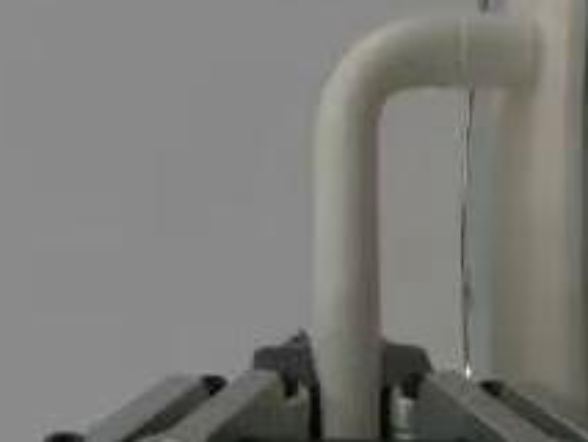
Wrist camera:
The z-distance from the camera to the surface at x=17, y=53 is 51 cm.
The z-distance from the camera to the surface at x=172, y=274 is 52 cm.
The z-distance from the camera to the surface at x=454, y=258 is 53 cm.
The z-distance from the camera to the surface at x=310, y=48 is 52 cm.
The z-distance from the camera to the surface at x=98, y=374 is 52 cm.
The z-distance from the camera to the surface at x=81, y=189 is 51 cm.
